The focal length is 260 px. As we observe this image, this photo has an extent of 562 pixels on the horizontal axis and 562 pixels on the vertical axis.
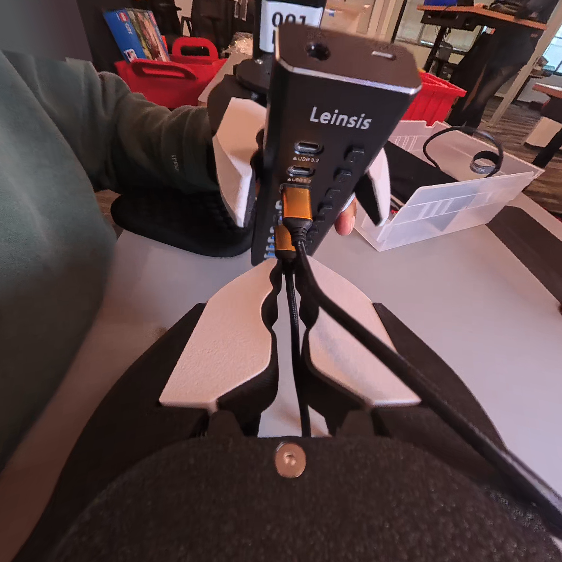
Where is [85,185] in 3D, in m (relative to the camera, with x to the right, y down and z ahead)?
(-0.179, -0.089, 0.248)

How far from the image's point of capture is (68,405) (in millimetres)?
189

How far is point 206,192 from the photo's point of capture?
0.361 meters

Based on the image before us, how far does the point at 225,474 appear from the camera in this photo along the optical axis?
0.160ft

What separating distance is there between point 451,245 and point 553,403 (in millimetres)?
229

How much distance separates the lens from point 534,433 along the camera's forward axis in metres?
0.212

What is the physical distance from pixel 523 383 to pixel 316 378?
292 millimetres

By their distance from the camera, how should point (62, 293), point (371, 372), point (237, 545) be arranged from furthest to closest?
1. point (62, 293)
2. point (371, 372)
3. point (237, 545)

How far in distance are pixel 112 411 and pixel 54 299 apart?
185 millimetres

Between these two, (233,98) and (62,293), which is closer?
(233,98)

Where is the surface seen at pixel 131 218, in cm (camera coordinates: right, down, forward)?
(-17.2, -7.3, 31.0)

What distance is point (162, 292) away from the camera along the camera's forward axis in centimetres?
26.4

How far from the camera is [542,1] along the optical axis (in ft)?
6.950

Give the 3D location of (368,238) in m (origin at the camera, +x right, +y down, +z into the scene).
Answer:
(0.123, -0.060, 0.356)

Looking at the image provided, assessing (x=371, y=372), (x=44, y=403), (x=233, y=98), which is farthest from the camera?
(x=44, y=403)

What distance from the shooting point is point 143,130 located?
0.288 metres

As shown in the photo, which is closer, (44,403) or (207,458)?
(207,458)

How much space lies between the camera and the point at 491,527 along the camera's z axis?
0.041m

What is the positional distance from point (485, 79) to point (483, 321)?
380.7 cm

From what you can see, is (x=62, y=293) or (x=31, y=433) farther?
(x=62, y=293)

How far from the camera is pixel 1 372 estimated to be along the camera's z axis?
0.531 feet

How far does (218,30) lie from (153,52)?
95.00 inches

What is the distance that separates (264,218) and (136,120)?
0.820 ft
